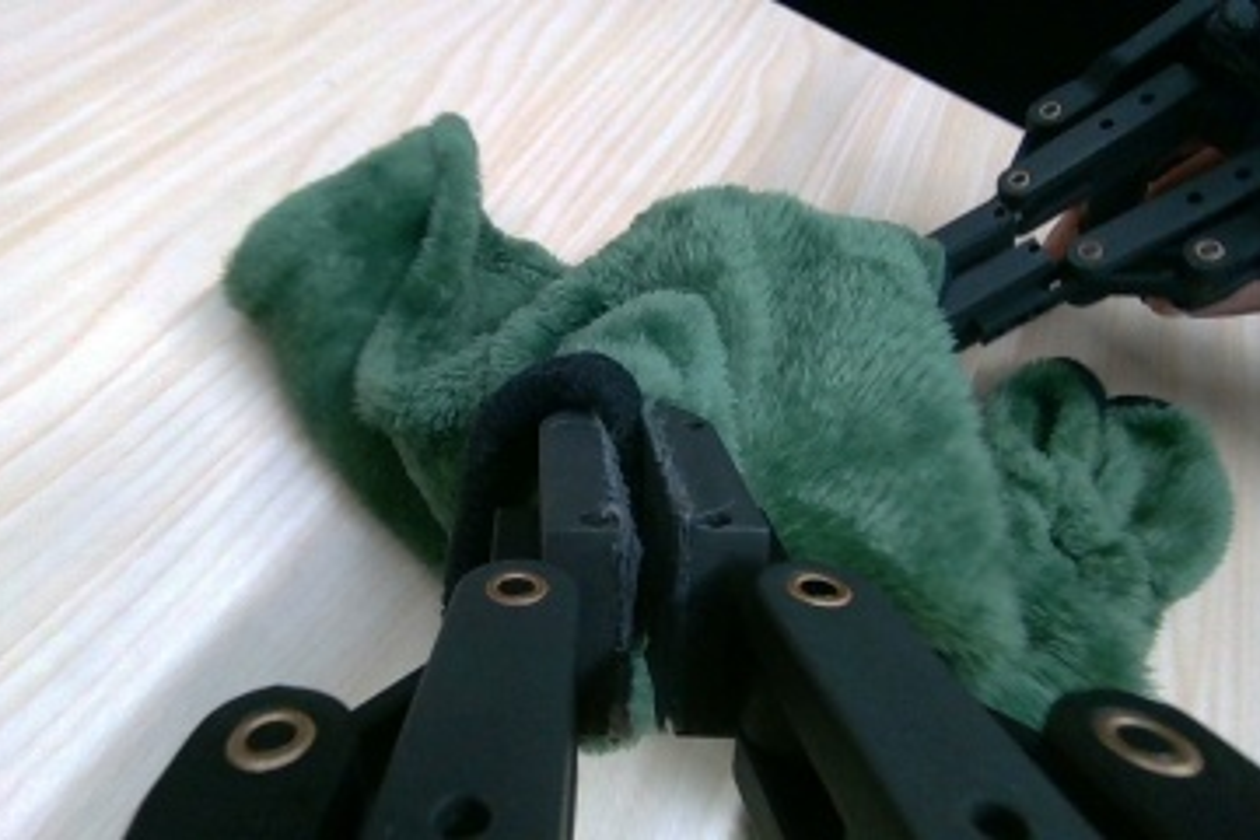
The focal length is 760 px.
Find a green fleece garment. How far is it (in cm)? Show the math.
Position in the image: (1030, 512)
Opposite edges: (226, 276), (1223, 544)
Apparent size = sqrt((1223 - 226)^2 + (544 - 276)^2) = 1032 px
True size: about 26.7 cm
Depth = focal length * true size / apparent size = 760 * 26.7 / 1032 = 19.7 cm
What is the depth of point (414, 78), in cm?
28.0
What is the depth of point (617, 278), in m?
0.16
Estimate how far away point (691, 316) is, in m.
0.13
